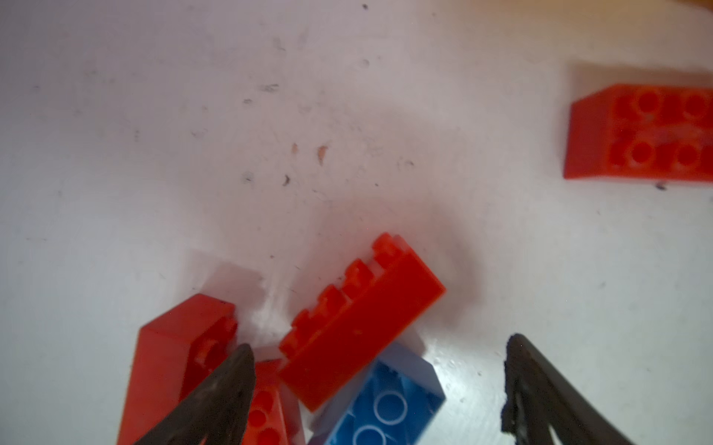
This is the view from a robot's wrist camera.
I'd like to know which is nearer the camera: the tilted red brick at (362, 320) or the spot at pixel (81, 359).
the tilted red brick at (362, 320)
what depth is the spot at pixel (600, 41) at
10.7 cm
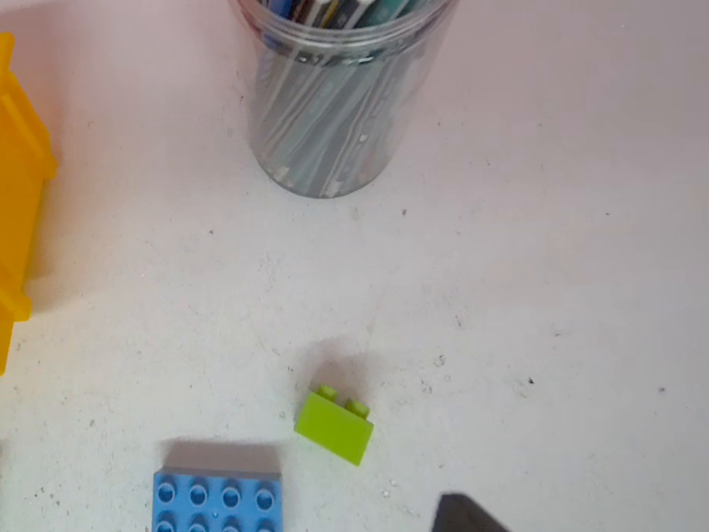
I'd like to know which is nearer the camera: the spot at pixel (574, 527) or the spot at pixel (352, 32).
the spot at pixel (352, 32)
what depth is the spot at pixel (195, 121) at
30.9 cm
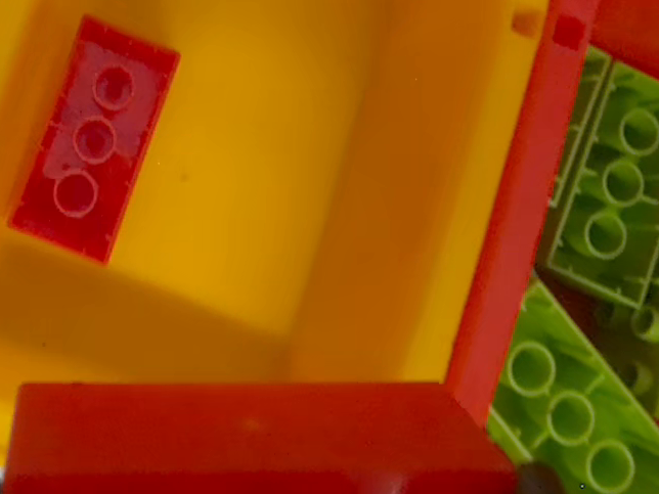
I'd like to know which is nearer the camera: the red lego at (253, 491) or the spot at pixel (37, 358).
the red lego at (253, 491)
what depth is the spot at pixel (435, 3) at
20.4 cm
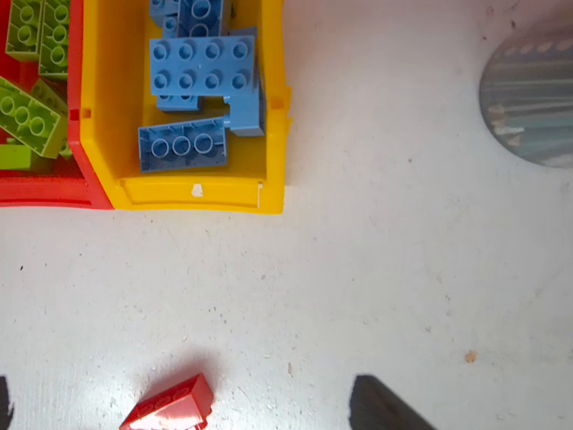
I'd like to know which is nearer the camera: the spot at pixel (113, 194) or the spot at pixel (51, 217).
the spot at pixel (113, 194)
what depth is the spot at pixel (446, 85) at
27.7 cm
